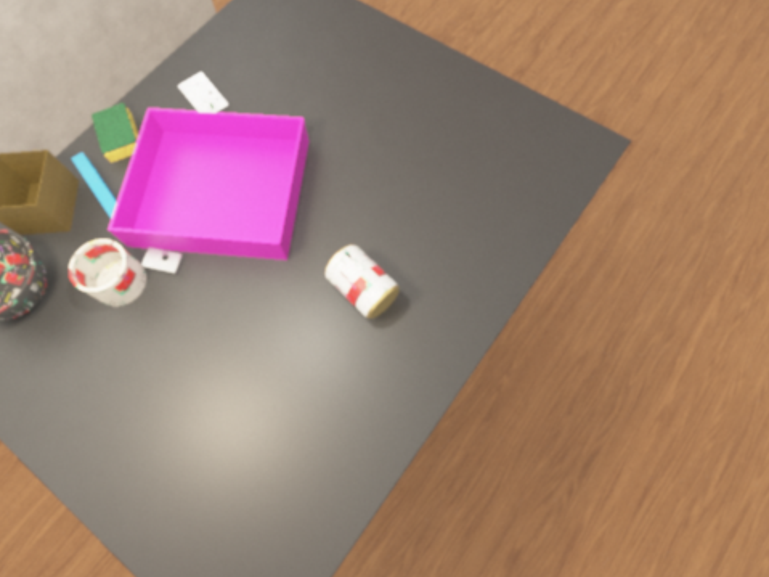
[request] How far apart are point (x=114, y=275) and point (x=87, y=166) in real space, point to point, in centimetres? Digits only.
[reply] 23.9
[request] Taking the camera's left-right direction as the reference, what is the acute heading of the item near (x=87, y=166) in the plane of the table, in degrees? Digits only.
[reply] 52
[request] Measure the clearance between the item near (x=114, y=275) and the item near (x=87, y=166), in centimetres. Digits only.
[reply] 6.1
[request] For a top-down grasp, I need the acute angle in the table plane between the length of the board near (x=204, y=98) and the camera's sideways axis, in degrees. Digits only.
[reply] 52
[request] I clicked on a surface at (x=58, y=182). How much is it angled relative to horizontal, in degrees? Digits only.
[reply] 90
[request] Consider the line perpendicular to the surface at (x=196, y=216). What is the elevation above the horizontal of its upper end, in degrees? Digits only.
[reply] 90
